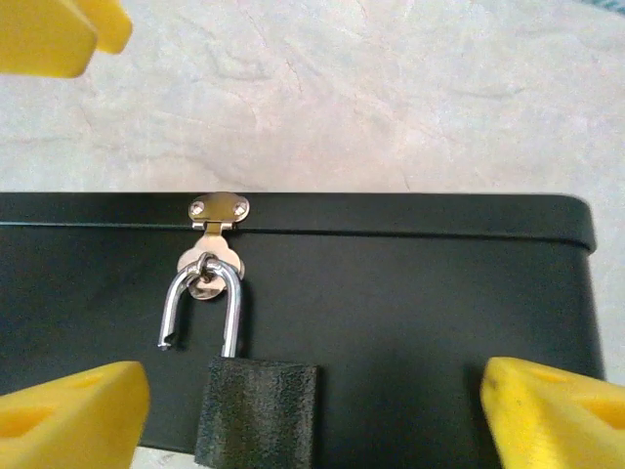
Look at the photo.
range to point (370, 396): 10.7 centimetres.
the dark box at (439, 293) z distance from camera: 11.5 centimetres.
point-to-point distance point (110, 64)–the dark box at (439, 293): 48.8 centimetres.
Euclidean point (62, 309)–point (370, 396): 11.1 centimetres.
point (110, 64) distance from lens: 45.3 centimetres.
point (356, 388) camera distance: 10.8 centimetres.
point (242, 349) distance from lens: 11.9 centimetres.
